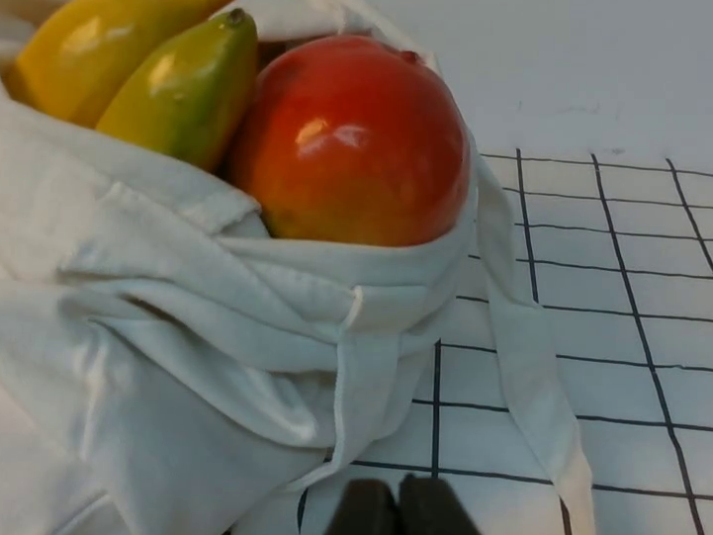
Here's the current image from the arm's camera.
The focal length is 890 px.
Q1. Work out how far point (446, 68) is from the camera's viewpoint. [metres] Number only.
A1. 0.536

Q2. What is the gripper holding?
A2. The gripper isn't holding anything.

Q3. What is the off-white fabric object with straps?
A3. A cloth bag

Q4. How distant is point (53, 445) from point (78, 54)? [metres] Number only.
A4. 0.097

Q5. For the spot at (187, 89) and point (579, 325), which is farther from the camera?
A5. point (579, 325)

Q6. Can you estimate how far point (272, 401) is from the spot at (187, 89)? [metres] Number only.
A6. 0.084

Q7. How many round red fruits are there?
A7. There is one round red fruit.

